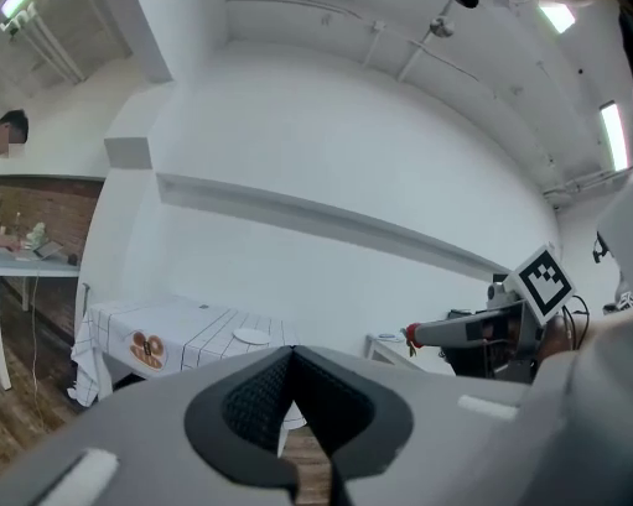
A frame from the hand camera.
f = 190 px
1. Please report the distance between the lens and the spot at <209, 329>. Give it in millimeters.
609 millimeters.
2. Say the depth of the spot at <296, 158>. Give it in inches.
41.5 inches.
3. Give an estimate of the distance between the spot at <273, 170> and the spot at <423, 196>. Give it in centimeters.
103.1 centimeters.
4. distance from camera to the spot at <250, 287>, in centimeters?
106.3 centimeters.
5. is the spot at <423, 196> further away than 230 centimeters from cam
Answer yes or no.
No.
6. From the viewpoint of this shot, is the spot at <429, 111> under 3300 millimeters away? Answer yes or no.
Yes.
